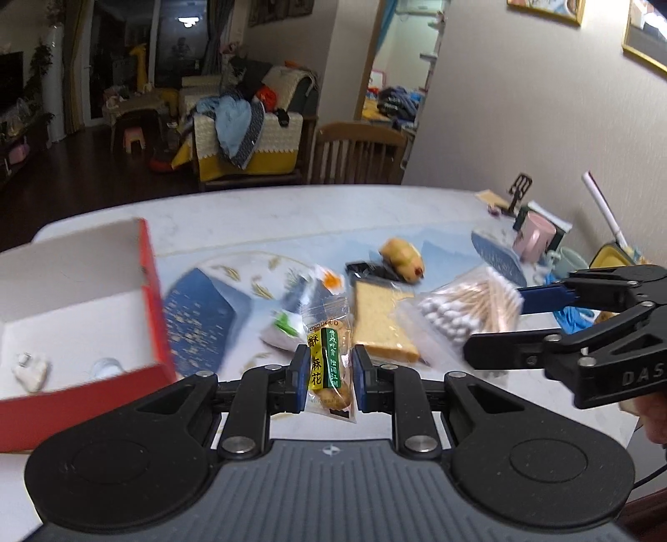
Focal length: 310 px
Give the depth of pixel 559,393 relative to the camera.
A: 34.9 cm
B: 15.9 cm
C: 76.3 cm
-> A
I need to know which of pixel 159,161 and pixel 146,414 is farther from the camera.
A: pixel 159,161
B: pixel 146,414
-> A
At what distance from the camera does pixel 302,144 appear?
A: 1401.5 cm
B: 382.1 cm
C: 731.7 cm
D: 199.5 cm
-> D
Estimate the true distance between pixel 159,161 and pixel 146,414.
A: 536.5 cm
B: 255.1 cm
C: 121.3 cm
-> B
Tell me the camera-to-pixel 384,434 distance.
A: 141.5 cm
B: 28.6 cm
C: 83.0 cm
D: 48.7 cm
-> B
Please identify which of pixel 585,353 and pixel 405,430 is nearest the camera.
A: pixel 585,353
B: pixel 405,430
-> B
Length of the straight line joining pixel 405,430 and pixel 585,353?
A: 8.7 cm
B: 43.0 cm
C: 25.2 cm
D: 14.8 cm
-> A
